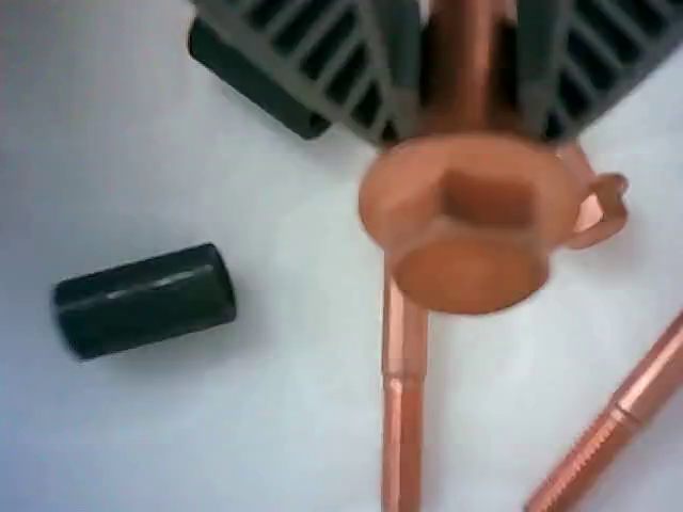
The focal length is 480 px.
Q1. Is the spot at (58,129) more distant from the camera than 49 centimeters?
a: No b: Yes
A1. a

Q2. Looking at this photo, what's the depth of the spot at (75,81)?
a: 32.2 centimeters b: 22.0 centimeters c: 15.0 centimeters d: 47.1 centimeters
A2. b

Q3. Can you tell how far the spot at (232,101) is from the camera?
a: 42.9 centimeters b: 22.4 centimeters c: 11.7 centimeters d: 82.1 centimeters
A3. b

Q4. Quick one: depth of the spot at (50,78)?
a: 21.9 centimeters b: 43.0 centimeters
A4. a

